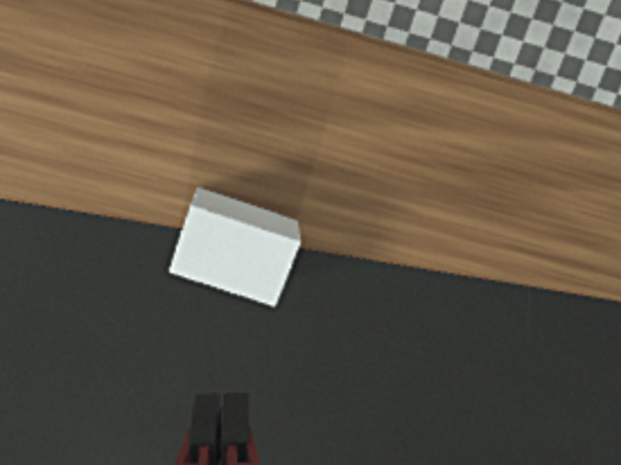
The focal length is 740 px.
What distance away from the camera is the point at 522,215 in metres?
0.30

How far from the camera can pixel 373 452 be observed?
0.33m

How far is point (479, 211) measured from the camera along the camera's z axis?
30.0cm

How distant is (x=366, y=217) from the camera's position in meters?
0.30

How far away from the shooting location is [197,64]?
27.4 cm

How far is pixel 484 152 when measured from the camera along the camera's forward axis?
0.29 m

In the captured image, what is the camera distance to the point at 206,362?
313 mm

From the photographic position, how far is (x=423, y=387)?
32.3 centimetres
